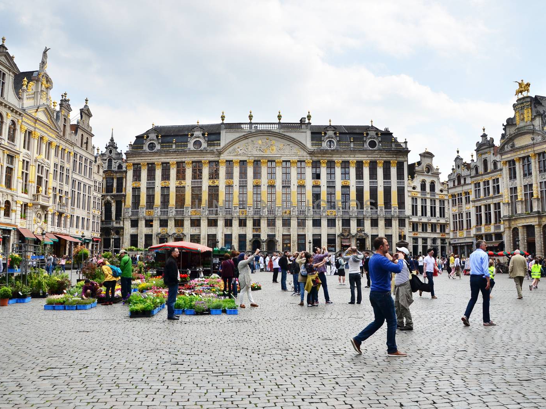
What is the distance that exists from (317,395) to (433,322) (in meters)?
7.07

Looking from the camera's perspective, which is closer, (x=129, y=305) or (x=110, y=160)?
(x=129, y=305)

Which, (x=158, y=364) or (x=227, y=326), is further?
(x=227, y=326)

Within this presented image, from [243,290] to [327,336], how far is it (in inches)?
249

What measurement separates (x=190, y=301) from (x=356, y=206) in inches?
1969

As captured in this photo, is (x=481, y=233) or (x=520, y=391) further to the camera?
(x=481, y=233)

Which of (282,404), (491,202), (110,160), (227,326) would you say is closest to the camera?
(282,404)

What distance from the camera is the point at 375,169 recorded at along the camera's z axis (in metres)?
63.3

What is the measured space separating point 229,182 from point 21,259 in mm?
43661

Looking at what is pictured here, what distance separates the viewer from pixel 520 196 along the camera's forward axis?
51.3m

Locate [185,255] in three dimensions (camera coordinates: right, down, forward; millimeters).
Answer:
(-5835, 3379, 32037)

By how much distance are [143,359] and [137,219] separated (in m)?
58.9

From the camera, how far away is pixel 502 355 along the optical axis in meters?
8.12

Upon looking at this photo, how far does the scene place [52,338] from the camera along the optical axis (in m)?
9.91

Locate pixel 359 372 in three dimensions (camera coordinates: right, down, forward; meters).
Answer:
(1.29, 2.50, 7.11)

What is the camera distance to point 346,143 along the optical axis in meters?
63.9

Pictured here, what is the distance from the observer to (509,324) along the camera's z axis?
11.5 meters

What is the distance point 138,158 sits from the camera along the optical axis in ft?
215

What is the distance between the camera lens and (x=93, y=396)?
5924 millimetres

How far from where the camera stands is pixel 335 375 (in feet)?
22.8

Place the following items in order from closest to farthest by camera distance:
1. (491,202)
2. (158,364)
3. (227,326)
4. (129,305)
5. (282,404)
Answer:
(282,404)
(158,364)
(227,326)
(129,305)
(491,202)

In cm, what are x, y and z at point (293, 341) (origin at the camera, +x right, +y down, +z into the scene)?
(41, 274, 956)

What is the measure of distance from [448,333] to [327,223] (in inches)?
2041
